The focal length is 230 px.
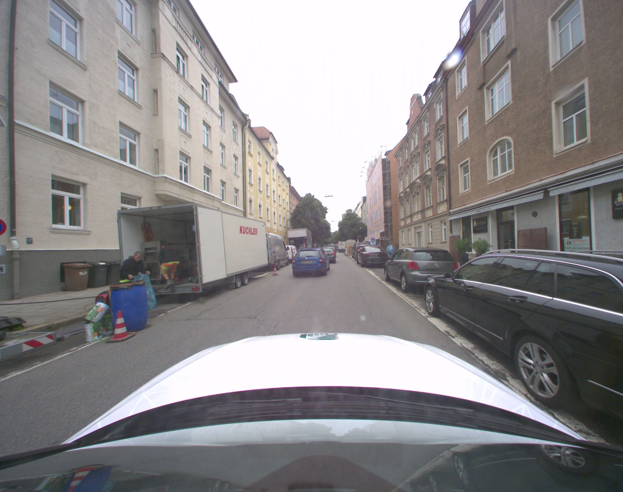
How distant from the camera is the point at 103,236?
35.3ft

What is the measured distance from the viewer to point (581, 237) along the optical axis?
27.5ft

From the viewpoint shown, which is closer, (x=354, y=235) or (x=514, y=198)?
(x=514, y=198)

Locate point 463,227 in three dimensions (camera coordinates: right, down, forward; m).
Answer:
(10.25, -1.17, 16.23)

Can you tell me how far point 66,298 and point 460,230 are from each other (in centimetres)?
2087

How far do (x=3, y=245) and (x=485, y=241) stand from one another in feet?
69.1

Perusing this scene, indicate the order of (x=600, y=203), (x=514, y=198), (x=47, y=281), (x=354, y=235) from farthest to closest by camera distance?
(x=354, y=235) → (x=514, y=198) → (x=47, y=281) → (x=600, y=203)

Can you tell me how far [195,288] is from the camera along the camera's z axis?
663 cm

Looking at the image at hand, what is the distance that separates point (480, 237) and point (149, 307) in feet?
54.7

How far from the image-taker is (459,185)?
1638cm

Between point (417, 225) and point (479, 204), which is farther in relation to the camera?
point (417, 225)

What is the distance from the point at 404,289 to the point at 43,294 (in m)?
12.7

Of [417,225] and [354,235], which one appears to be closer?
[417,225]

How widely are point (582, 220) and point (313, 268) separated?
1067cm

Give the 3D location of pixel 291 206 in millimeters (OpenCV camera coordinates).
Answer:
(-5913, -9009, 56136)

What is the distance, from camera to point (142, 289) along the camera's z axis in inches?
186

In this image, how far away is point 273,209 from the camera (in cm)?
3986

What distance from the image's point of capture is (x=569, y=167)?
8692mm

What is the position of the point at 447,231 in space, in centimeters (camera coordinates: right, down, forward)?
(1039, -98, 1834)

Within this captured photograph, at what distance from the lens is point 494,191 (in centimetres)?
1289

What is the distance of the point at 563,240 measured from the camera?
29.7 ft

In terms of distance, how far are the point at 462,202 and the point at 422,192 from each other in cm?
735

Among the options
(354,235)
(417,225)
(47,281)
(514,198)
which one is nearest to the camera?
(47,281)
